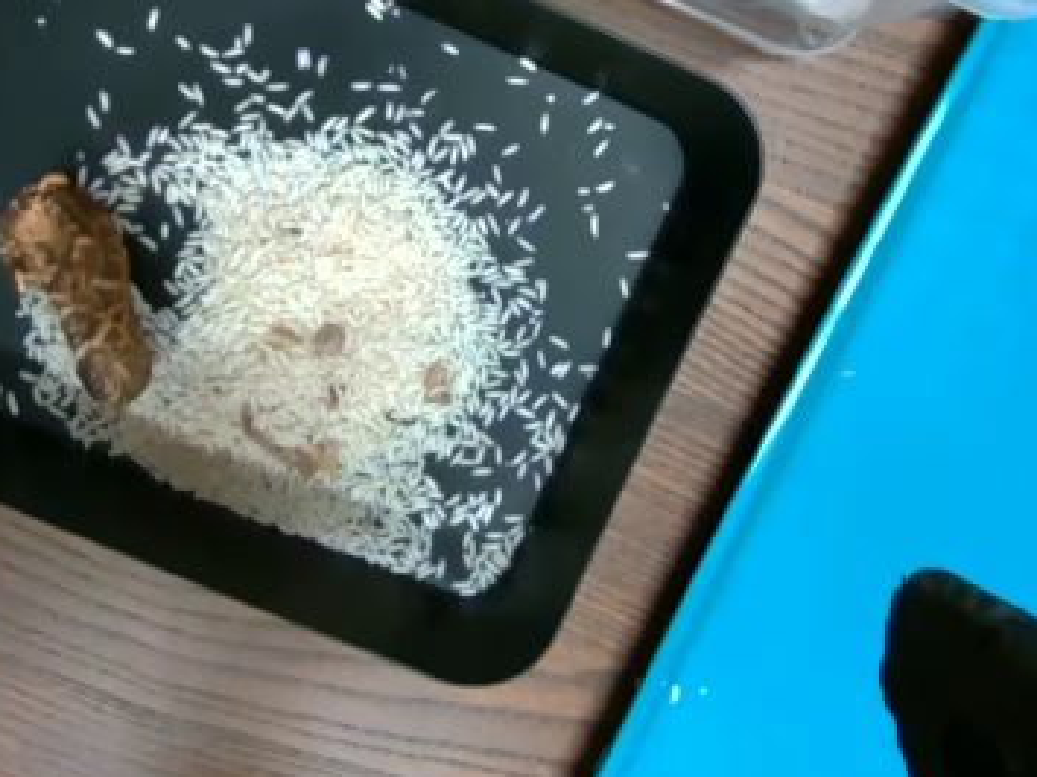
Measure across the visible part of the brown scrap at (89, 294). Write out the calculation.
Actual span ≈ 6.6 cm
Endpoints: (26, 189), (145, 386)
Span in pixels = √((145 - 26)² + (386 - 189)²) = 230 px
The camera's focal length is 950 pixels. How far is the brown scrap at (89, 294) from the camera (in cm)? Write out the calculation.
Depth = focal length × actual span / span in pixels = 950 × 6.6 / 230 = 27.3 cm
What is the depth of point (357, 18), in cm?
28.8
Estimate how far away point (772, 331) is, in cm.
30.5
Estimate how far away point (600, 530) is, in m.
0.271
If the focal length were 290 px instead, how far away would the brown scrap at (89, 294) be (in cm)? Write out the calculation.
Depth = focal length × actual span / span in pixels = 290 × 6.6 / 230 = 8.3 cm
